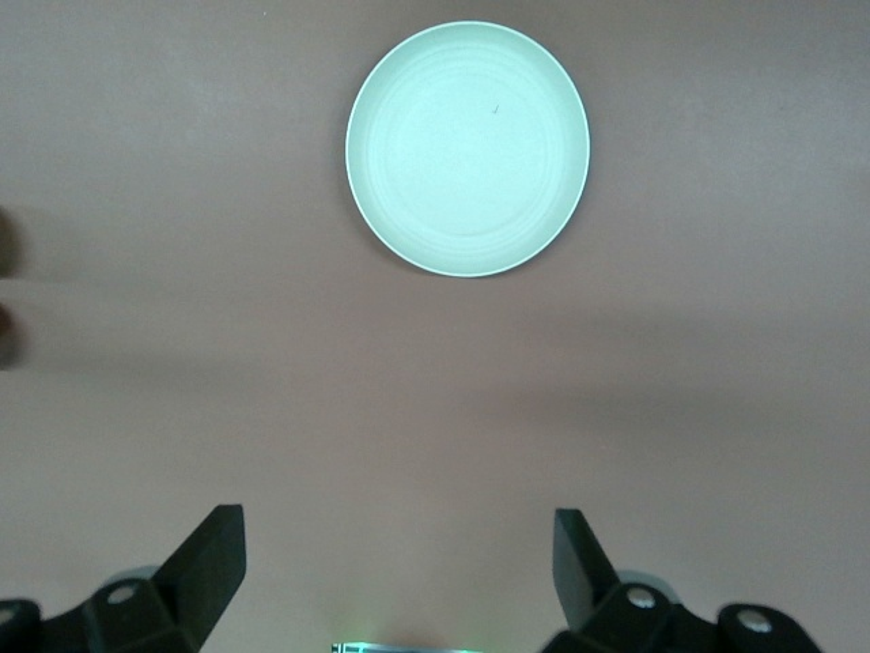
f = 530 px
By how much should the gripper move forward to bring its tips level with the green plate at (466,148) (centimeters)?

36.2 cm

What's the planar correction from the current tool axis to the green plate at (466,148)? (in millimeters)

Right by 41 mm, up by 191 mm

